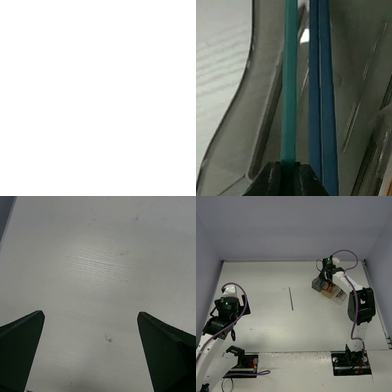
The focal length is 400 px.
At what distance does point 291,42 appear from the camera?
14.4 cm

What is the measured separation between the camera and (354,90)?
0.731 feet

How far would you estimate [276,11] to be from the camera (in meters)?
0.20

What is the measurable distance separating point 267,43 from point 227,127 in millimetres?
48

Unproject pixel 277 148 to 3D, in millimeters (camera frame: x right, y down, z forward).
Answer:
(-10, 30, 235)

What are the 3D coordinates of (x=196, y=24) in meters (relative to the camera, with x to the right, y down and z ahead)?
(-0.060, -0.045, 0.243)

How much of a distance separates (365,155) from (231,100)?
86mm

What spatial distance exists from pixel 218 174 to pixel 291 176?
67mm

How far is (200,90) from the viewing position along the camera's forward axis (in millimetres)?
247

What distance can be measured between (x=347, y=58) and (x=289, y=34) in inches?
3.29

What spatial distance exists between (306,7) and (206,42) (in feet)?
0.21

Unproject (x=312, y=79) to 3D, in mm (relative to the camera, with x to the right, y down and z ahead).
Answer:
(9, -9, 190)

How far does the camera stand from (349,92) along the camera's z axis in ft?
0.73

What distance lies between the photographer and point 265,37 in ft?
0.66

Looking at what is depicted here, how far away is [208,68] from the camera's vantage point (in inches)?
9.61

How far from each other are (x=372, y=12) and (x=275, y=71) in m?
0.06

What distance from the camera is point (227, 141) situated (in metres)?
0.19

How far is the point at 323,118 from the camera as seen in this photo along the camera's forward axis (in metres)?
0.18
